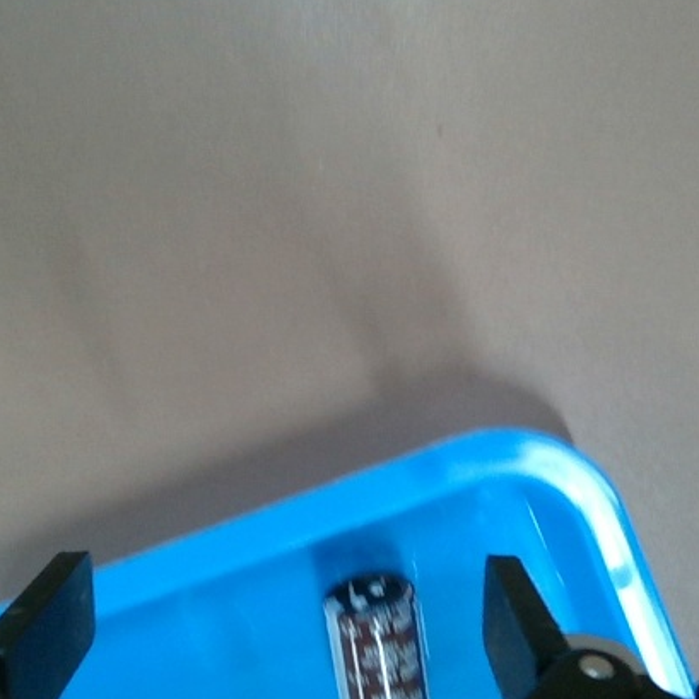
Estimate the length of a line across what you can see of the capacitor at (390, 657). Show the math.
Actual size ~ 2.9 cm
Edge pixels: (334, 665), (424, 653)
Apparent size = sqrt((424 - 334)**2 + (665 - 653)**2) = 91 px
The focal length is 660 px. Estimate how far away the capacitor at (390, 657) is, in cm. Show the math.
Distance from the camera = focal length * actual size / apparent size = 660 * 2.9 / 91 = 21.0 cm
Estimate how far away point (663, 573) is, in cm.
22.0
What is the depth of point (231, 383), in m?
0.230
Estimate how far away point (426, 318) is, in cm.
21.9
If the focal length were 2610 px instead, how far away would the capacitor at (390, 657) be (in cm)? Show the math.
Distance from the camera = focal length * actual size / apparent size = 2610 * 2.9 / 91 = 83.2 cm
